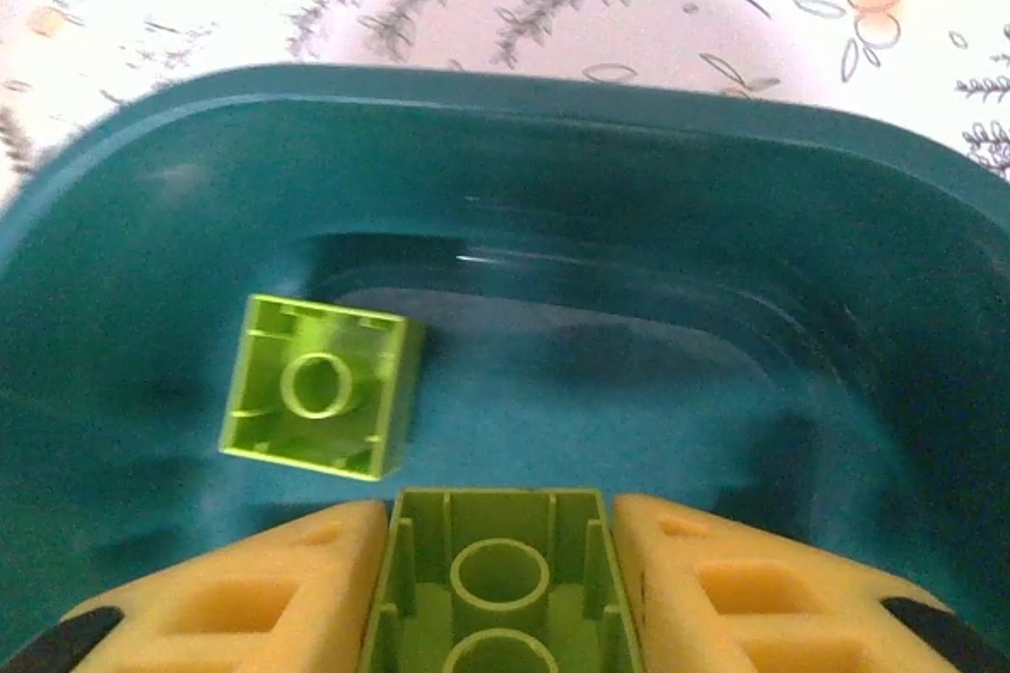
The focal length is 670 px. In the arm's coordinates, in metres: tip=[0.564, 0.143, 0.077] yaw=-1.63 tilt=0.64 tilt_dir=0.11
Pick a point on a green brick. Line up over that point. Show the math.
Green brick: at (499, 585)
Going straight down, the gripper lands at: (497, 528)
Offset right in the image ≈ 0.000 m
Offset up in the image ≈ -0.008 m
Image right, in the arm's axes = (cos(yaw), sin(yaw)) = (cos(-1.63), sin(-1.63)) = (-0.059, -0.998)
Image up, in the arm's axes = (-sin(yaw), cos(yaw)) = (0.998, -0.059)
Move = offset right × image right + offset up × image up = 0.000 × (-0.059, -0.998) + (-0.008) × (0.998, -0.059) = (-0.008, 0.000) m
New position = tip + move = (0.564, 0.143) + (-0.008, 0.000) = (0.556, 0.143) m
Length of the move = √((-0.008)² + 0.000²) = 0.008 m
Lined up before the move (within 0.02 m)? 0.008 < 0.02, so yes
